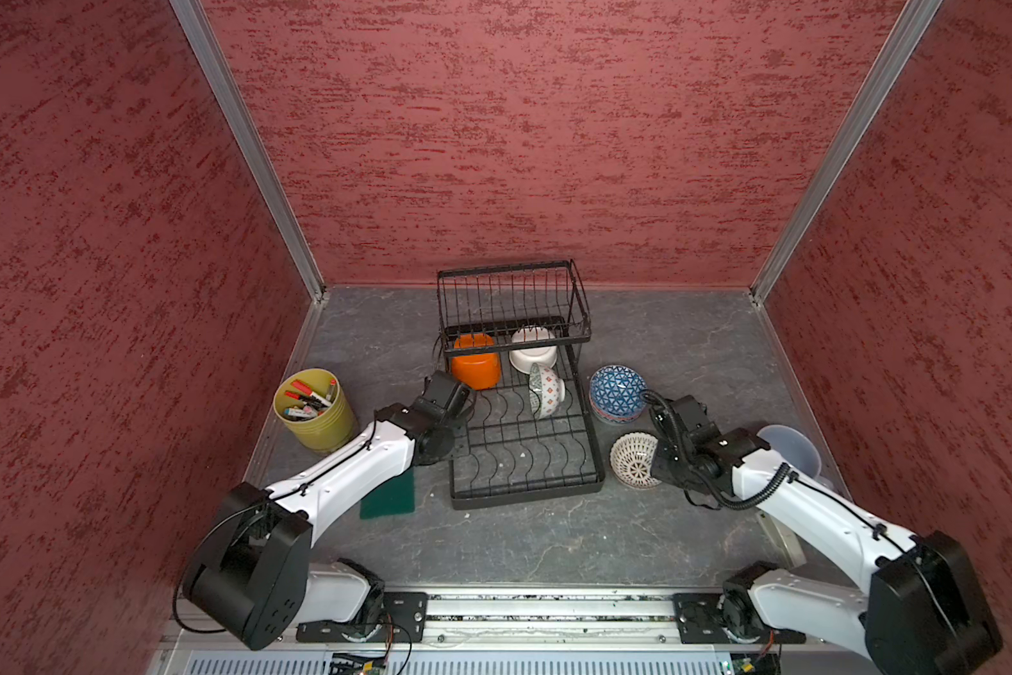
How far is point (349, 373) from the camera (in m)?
1.07
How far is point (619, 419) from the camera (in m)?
0.92
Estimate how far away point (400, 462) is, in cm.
58.7
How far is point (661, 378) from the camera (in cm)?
106.8
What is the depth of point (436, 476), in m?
0.91
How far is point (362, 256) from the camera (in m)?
1.20
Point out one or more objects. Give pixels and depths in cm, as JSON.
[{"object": "yellow utensil cup", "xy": [312, 401], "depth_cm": 90.2}, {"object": "red handled tool in cup", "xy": [310, 403], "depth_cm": 90.6}]
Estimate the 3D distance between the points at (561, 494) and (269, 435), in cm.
64.6
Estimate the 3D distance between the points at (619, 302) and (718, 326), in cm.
25.3
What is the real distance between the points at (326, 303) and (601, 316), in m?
0.72
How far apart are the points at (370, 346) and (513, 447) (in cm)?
43.4
